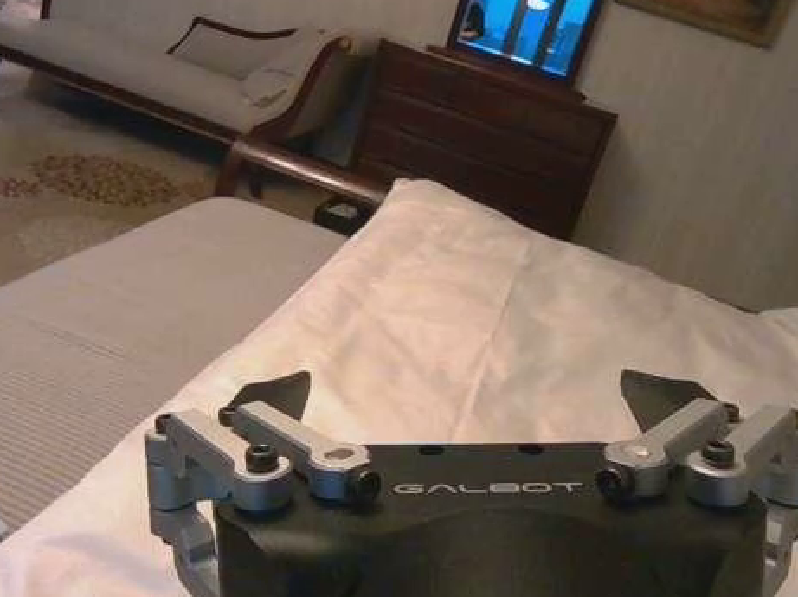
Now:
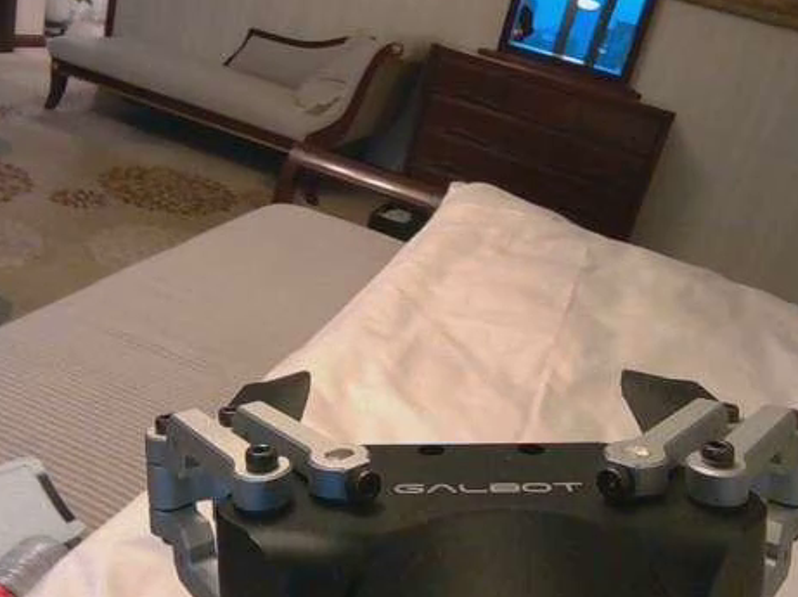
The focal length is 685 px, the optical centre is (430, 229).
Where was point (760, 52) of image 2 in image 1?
[699, 58]
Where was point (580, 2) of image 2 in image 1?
[530, 2]
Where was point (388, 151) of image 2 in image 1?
[334, 145]
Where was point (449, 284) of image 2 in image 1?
[389, 281]
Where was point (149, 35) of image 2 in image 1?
[89, 19]
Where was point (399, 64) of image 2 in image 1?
[347, 59]
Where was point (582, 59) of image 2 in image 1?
[530, 59]
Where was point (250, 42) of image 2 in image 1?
[195, 31]
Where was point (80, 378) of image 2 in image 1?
[5, 374]
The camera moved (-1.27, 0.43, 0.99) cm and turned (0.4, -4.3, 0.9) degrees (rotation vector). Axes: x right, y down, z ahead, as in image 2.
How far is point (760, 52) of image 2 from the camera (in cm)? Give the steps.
In image 1: (699, 58)
Lens distortion: small
Without the rotation = (699, 58) rotated by (-0.4, 4.3, -0.9) degrees = (757, 53)
Parallax in x = 757 − 760 = -3 px, too small to triangulate
Estimated depth ≈ 331.5 cm
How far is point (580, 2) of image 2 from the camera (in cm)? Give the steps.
In image 1: (530, 2)
Lens distortion: small
Without the rotation = (530, 2) rotated by (-0.4, 4.3, -0.9) degrees = (579, 2)
Parallax in x = 579 − 580 = -1 px, too small to triangulate
Estimated depth ≈ 343.3 cm
